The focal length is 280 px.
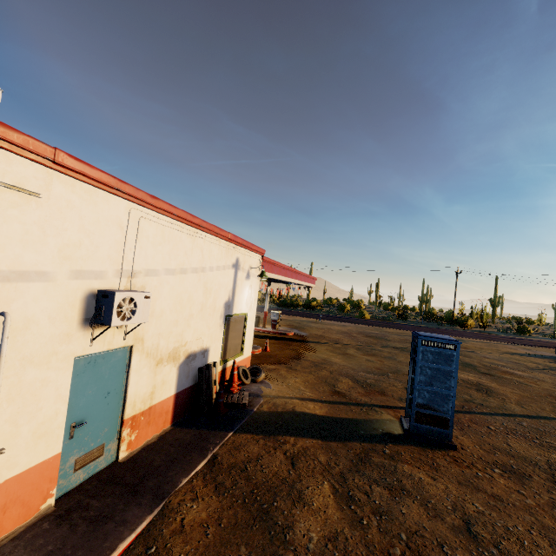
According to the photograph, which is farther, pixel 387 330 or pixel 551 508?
pixel 387 330

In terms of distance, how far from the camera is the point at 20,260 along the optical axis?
3.44 meters

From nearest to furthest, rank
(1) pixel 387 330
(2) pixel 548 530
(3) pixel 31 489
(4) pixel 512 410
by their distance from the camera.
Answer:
(3) pixel 31 489 < (2) pixel 548 530 < (4) pixel 512 410 < (1) pixel 387 330

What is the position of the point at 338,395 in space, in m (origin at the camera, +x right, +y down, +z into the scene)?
(2.15, 4.19, 9.90)

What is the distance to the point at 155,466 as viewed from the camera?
5219mm

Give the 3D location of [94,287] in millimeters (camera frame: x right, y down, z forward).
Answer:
(-2917, 159, 4414)

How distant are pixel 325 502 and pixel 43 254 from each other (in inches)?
230

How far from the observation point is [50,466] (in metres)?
4.04

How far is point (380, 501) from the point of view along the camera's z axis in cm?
495

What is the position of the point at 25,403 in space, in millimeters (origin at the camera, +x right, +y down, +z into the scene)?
(-3309, 1646, 3645)

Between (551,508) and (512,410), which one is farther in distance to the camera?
(512,410)

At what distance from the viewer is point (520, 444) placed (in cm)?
762

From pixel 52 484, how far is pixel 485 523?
6916 mm

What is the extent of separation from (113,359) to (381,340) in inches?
840

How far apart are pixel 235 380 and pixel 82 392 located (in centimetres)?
498

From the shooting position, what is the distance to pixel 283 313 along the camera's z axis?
3531 centimetres

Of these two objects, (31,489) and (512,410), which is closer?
(31,489)

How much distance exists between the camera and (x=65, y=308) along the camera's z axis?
4016mm

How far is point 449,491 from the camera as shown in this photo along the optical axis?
213 inches

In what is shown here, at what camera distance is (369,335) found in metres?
24.4

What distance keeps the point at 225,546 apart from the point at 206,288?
17.0ft

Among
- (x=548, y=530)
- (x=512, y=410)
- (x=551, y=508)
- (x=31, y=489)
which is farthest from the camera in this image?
(x=512, y=410)

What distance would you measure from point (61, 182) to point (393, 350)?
784 inches
